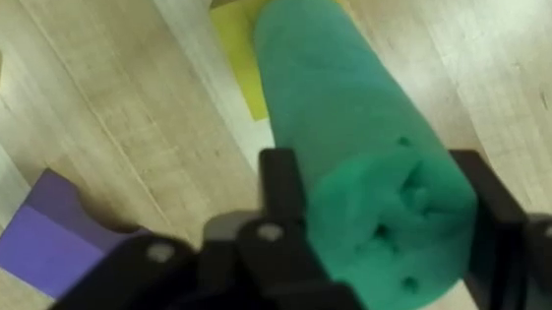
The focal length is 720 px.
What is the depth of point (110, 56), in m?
0.34
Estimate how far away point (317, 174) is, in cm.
14.2
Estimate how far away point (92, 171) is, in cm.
36.5
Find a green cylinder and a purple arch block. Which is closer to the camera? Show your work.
Green cylinder: at (389, 193), depth: about 14.1 cm
Purple arch block: at (52, 245), depth: about 33.4 cm
Depths: 14.1 < 33.4
Closer to the camera: green cylinder
